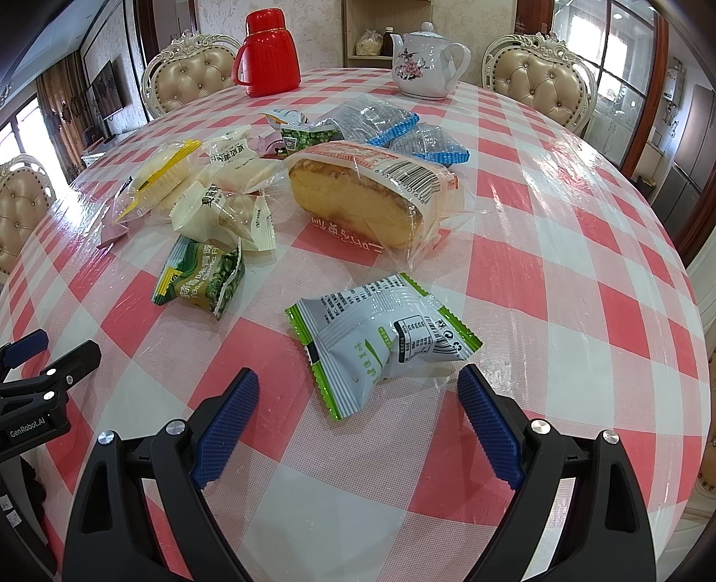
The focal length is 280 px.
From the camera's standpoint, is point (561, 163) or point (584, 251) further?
point (561, 163)

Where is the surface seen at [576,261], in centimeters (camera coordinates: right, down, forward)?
(17.1, -2.9, 16.5)

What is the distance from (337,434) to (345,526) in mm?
41

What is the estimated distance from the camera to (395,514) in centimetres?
8.4

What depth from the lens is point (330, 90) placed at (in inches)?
18.23

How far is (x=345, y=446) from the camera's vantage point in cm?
10.2

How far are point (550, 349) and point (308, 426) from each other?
13.1 centimetres

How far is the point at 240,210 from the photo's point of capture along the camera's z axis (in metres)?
0.16

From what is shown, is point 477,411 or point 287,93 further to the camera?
point 287,93

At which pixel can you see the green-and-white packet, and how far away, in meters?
(381, 340), 0.102 meters

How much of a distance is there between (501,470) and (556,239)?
0.19m

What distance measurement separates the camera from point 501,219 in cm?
19.0

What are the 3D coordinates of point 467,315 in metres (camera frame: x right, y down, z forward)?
(0.058, 0.009, 0.139)

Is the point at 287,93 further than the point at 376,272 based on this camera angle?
Yes

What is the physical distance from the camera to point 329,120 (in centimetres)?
20.6

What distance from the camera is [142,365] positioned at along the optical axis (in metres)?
0.12

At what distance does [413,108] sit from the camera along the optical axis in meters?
0.37

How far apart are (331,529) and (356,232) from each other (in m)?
0.16

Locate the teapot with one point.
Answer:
(425,61)
